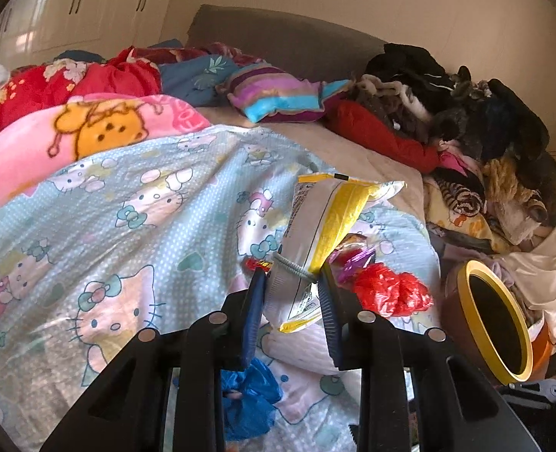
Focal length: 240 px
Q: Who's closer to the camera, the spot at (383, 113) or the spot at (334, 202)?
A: the spot at (334, 202)
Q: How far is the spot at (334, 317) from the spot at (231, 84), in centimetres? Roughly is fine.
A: roughly 79cm
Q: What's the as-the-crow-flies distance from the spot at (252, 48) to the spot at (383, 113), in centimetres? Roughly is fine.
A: roughly 118cm
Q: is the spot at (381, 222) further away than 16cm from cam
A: yes
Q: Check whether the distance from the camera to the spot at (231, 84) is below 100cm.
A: yes
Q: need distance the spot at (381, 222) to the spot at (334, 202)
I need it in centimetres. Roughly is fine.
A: roughly 31cm
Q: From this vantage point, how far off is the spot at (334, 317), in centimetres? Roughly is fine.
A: roughly 8cm
